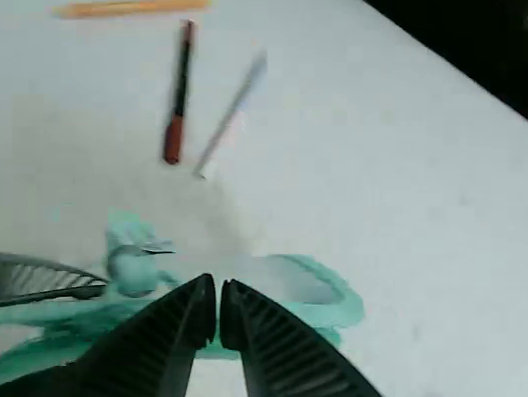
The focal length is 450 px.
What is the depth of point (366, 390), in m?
0.09
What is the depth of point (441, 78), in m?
0.44
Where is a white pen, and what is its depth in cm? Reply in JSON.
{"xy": [232, 116], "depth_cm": 39.2}
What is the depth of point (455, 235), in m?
0.40
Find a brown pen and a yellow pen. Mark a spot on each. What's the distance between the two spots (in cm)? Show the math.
Brown pen: at (178, 95), depth: about 38.5 cm
Yellow pen: at (131, 5), depth: about 40.4 cm
Gap across the image: about 9.6 cm
Depth gap = 40.4 - 38.5 = 1.9 cm
Straight-line distance = sqrt(gap across the image^2 + depth gap^2) = sqrt(9.6^2 + 1.9^2) = 9.8 cm
